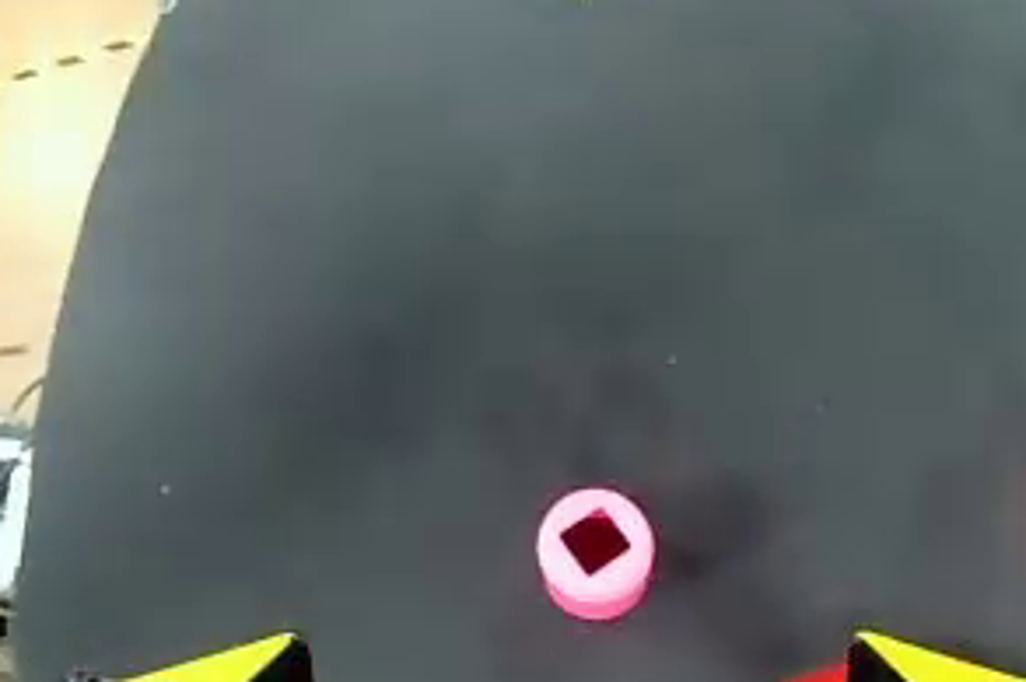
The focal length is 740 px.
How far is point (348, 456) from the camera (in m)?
0.290
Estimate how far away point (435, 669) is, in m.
0.257
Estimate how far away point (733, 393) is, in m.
0.299
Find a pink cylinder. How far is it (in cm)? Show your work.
Pixel: (597, 557)
Edges: (537, 554), (656, 554)
Apparent size = 656 - 537 = 119 px
Real size: about 3.6 cm
Distance = focal length * real size / apparent size = 740 * 3.6 / 119 = 22.4 cm
